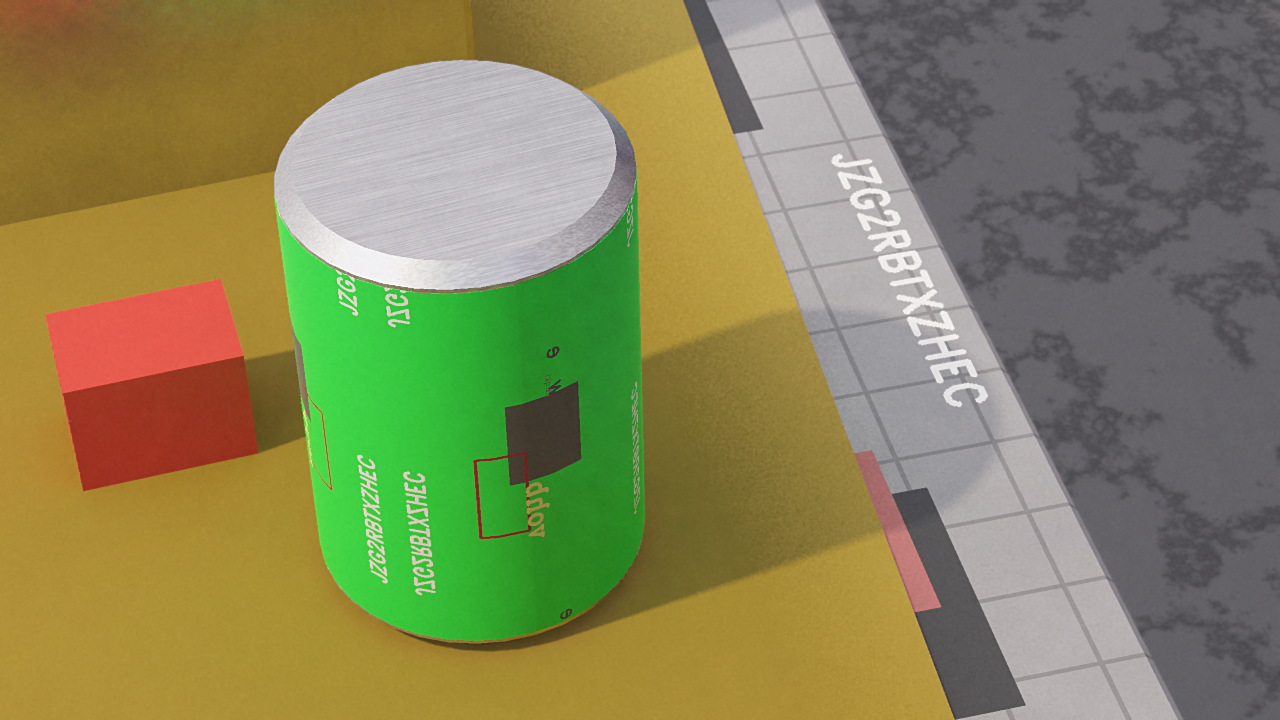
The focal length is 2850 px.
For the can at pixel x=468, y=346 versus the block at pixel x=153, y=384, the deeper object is the block.
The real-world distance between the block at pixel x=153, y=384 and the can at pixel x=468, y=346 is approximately twelve centimetres.
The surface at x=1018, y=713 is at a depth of sixty-one centimetres.
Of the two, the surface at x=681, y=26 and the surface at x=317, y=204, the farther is the surface at x=681, y=26.
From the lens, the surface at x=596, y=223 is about fifty-seven centimetres away.
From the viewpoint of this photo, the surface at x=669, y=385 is sixty-nine centimetres away.
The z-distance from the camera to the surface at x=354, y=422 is fifty-nine centimetres.
